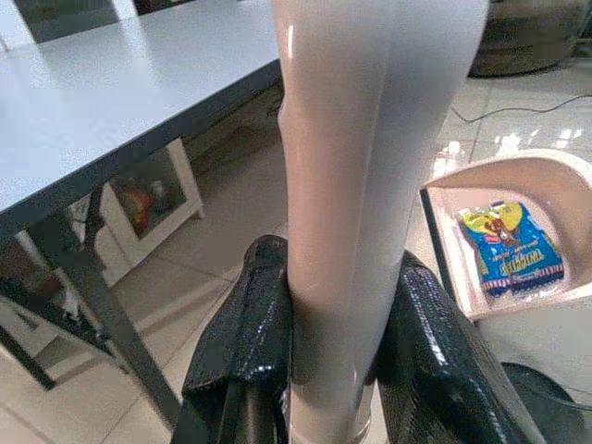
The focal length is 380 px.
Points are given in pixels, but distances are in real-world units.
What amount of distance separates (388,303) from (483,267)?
20.06 inches

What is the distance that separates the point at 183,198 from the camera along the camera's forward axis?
1.151m

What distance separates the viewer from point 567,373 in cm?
70.6

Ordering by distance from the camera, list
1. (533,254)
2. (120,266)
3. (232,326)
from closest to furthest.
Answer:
(232,326), (533,254), (120,266)

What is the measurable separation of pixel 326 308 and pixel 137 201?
1051mm

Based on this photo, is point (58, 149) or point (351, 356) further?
point (58, 149)

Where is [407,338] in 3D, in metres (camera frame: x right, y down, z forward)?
(0.018, 0.018, 0.061)

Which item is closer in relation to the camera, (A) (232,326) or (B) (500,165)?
(A) (232,326)

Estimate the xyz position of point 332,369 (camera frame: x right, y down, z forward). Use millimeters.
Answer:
(7, 29, 74)

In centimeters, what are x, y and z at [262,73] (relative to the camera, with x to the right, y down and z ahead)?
(-4.1, -17.1, 42.2)

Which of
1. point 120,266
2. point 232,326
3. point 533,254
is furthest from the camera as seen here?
point 120,266

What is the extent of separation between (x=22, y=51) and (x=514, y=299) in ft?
3.171

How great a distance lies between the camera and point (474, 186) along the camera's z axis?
22.52 inches

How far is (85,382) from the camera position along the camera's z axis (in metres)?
0.864

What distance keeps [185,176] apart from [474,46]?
1.137 metres

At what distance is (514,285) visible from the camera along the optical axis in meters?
0.498

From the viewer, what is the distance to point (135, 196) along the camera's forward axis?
100.6 cm

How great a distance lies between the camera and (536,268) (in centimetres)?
49.4

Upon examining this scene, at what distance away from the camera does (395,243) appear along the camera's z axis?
62 millimetres

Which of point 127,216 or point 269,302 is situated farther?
point 127,216

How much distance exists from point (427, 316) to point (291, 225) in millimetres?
27

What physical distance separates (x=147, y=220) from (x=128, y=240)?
0.088m

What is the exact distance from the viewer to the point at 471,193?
0.572m
